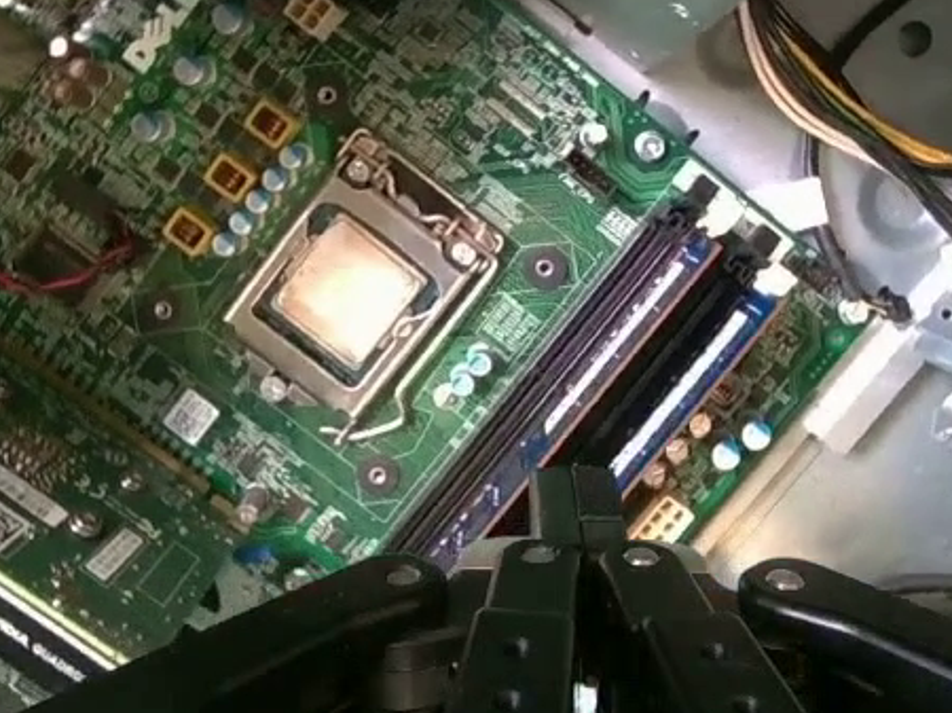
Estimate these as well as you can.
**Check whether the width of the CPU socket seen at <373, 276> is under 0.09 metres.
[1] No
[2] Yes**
[2] Yes

